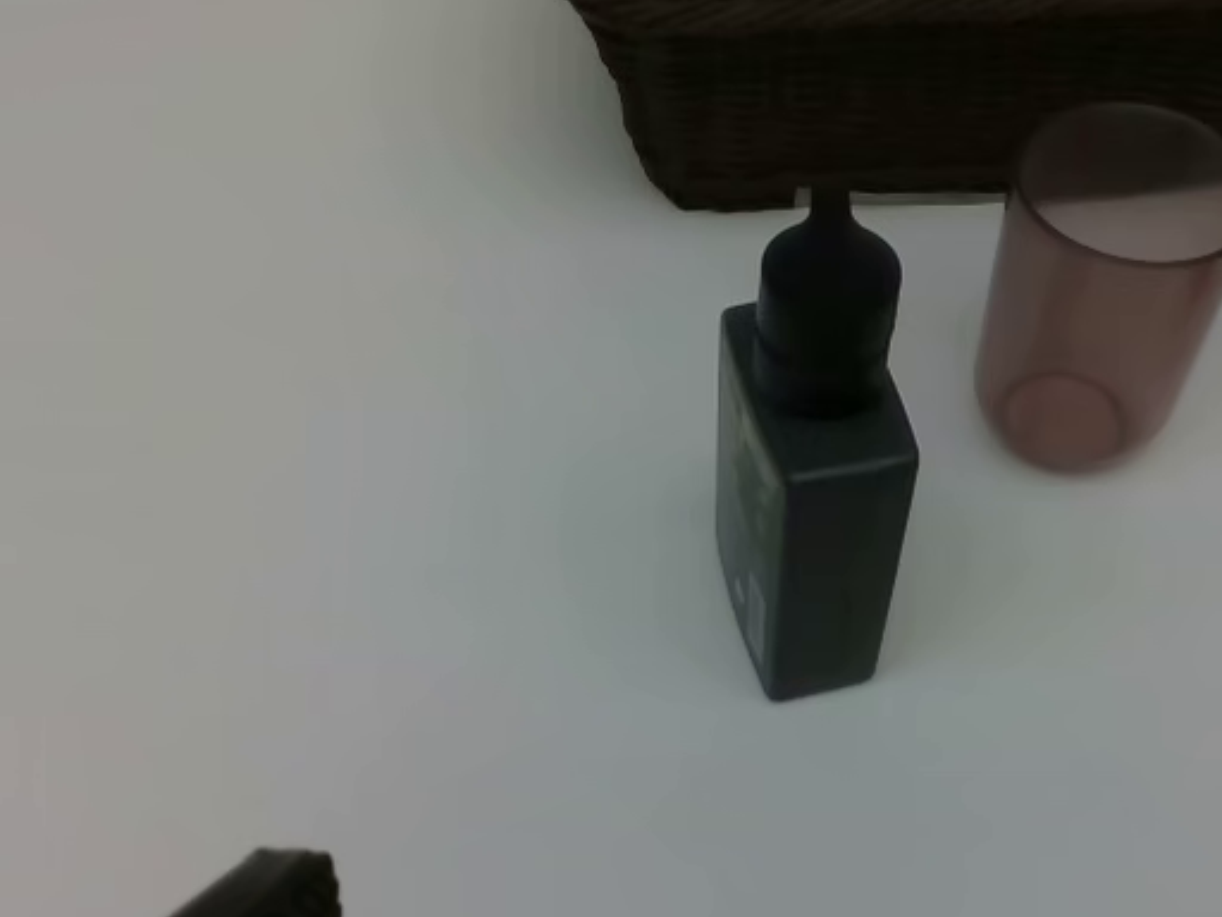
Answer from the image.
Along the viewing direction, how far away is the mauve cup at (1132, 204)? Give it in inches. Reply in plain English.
The mauve cup at (1132, 204) has a depth from the camera of 16.3 inches.
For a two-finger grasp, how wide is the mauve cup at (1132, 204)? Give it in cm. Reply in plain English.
To grasp the mauve cup at (1132, 204), the gripper must open about 6.4 centimetres.
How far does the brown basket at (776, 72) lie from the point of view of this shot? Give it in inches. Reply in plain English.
The camera is separated from the brown basket at (776, 72) by 18.3 inches.
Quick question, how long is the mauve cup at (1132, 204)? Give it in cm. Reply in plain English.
The estimate for the length of the mauve cup at (1132, 204) is 11.1 centimetres.
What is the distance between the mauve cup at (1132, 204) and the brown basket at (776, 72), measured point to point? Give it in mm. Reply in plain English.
The direct distance between the mauve cup at (1132, 204) and the brown basket at (776, 72) works out to 126 millimetres.
